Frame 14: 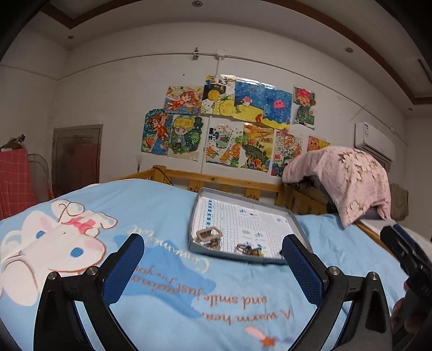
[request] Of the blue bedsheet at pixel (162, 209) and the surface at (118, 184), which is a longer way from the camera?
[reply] The surface at (118, 184)
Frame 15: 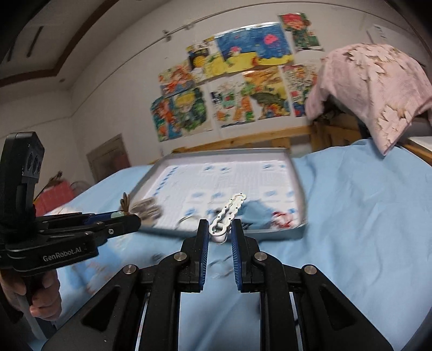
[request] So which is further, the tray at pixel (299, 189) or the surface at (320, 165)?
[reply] The surface at (320, 165)
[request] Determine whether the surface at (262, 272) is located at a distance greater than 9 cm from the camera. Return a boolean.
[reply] False
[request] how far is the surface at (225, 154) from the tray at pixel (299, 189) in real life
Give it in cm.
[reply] 22.2 cm
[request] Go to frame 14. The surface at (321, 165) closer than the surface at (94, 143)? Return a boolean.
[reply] True
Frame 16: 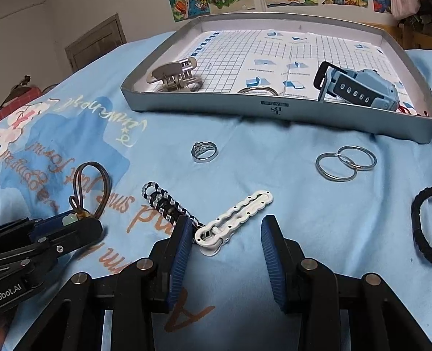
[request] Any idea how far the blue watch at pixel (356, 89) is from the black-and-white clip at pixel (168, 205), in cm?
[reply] 15.9 cm
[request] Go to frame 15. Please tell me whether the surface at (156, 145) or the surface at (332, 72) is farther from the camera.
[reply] The surface at (156, 145)
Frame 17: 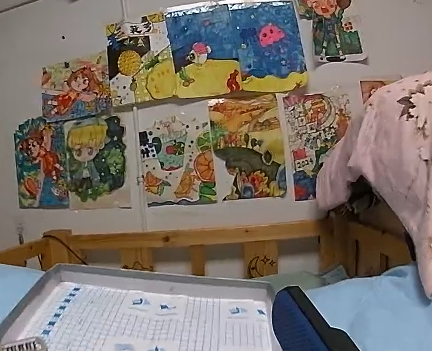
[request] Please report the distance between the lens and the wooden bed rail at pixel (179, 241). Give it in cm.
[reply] 124.9 cm
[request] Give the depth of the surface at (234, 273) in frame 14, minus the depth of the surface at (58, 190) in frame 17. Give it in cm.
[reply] -101.0 cm
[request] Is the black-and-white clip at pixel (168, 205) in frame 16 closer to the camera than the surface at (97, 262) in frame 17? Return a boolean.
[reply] True
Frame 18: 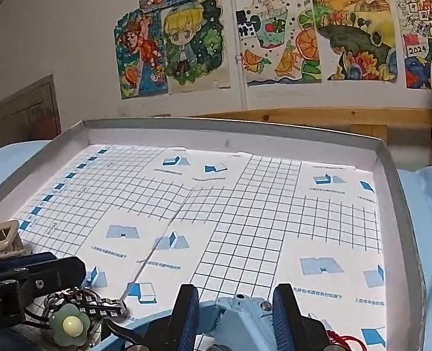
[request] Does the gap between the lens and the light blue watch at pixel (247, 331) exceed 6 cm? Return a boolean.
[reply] True
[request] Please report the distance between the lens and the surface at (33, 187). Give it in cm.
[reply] 29.4 cm
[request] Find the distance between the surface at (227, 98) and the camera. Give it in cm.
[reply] 108.6 cm
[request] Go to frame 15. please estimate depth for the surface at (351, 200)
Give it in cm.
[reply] 18.6 cm
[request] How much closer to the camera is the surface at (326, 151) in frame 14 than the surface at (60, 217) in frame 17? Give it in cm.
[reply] 60.9 cm
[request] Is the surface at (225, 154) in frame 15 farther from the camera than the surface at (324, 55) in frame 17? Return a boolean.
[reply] False
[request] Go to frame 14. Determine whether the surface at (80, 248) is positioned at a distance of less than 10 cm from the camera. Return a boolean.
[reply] False
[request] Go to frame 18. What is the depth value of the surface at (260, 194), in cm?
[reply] 24.6 cm
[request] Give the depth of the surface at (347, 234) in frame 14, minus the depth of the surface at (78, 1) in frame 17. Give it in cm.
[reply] -86.8 cm
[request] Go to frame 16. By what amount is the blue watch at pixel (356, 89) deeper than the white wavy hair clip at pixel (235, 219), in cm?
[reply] 2.1 cm
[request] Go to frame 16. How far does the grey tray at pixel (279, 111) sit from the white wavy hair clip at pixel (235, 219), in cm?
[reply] 10.8 cm
